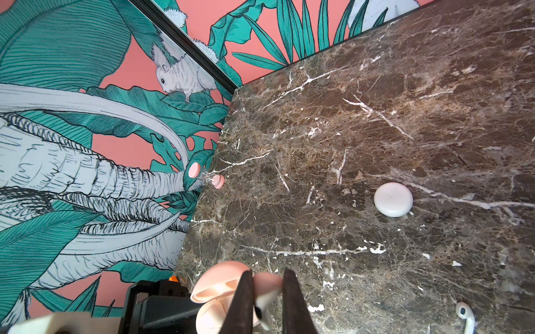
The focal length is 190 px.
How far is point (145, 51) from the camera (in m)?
0.573
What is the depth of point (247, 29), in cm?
56.3
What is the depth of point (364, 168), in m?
0.341
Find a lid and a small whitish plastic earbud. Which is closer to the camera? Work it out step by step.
Lid: at (218, 282), depth ~ 13.0 cm
Small whitish plastic earbud: at (463, 310), depth ~ 21.2 cm
Comparison: 13.0 < 21.2
Answer: lid
